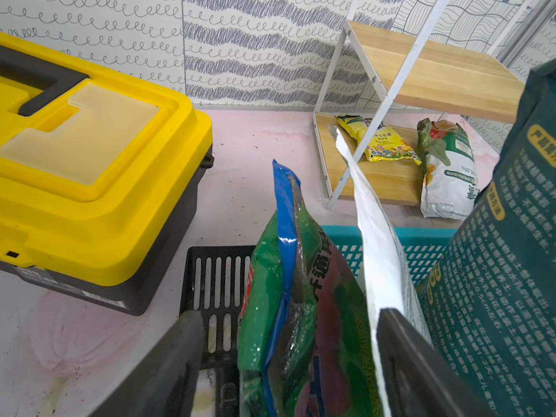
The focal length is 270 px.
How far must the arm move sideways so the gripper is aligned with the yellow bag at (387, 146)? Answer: right: 0.175 meters
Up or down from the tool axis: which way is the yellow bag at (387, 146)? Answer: down
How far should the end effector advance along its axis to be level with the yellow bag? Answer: 0.391 meters
